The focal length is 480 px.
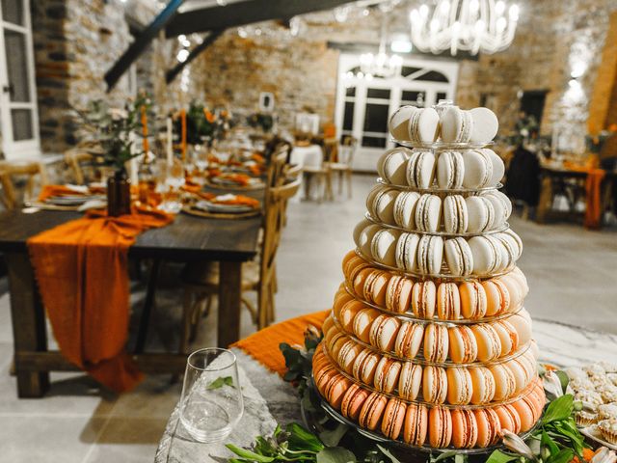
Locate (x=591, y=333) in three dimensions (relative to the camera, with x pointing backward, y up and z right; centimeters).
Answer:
(-125, -27, 74)

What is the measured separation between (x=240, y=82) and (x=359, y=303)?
10128 mm

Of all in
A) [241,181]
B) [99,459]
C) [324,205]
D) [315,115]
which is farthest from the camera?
[315,115]

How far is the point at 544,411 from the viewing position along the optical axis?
2.70 feet

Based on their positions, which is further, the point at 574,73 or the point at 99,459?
the point at 574,73

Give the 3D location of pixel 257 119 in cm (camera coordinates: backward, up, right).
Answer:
(-763, 180, -81)

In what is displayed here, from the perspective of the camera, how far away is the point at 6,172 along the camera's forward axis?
252 cm

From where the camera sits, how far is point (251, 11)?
623 cm

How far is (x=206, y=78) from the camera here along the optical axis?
10.3 meters

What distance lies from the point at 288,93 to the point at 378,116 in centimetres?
199

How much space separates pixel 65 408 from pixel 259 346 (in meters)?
1.36

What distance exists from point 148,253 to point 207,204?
0.58 metres

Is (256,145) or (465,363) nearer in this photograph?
(465,363)

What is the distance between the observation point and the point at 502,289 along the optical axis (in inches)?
29.1

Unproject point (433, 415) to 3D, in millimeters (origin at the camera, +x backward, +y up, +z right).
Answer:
(-707, -273, 185)

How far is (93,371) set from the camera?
1.90m

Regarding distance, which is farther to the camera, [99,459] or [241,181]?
[241,181]

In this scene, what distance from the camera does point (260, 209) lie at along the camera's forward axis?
2305 mm

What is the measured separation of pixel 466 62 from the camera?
1001 centimetres

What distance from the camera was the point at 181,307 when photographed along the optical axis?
9.96 feet

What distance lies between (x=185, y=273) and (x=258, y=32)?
8748mm

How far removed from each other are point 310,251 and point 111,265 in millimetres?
2744

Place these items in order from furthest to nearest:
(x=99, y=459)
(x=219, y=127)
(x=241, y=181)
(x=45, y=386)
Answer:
(x=219, y=127), (x=241, y=181), (x=45, y=386), (x=99, y=459)
